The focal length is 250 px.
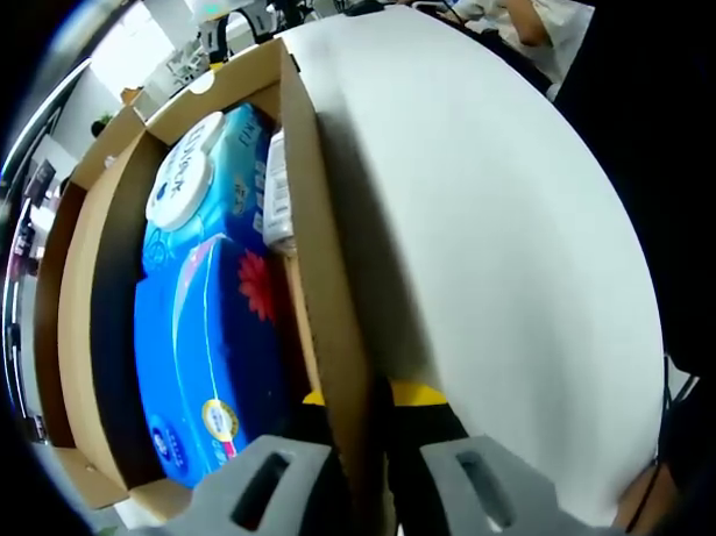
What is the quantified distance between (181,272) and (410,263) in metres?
0.130

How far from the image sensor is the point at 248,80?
14.3cm

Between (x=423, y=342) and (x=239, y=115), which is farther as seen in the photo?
(x=239, y=115)

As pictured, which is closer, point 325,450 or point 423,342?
point 325,450

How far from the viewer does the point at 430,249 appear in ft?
0.470

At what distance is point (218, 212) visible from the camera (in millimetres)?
118

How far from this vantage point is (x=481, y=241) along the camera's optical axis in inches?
5.43

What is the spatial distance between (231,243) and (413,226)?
0.108m

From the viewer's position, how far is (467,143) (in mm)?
162

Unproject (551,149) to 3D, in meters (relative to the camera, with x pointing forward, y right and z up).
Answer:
(0.146, 0.169, 0.106)

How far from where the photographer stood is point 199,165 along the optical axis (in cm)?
12.3

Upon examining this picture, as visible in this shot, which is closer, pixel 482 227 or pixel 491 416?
pixel 491 416

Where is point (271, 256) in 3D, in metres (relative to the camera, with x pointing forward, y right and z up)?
(0.149, -0.055, 0.008)

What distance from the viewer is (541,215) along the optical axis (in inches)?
5.25

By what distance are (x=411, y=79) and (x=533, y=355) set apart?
274 millimetres

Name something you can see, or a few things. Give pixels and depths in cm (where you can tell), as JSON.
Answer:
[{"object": "shoe box", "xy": [318, 281]}, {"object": "lighter blue wipes pack", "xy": [200, 181], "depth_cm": 11.8}, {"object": "white table", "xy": [493, 223], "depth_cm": 14.0}, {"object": "blue soft pack", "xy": [208, 362], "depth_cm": 8.6}]

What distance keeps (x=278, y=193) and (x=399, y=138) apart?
0.351ft

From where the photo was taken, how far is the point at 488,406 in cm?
10.9
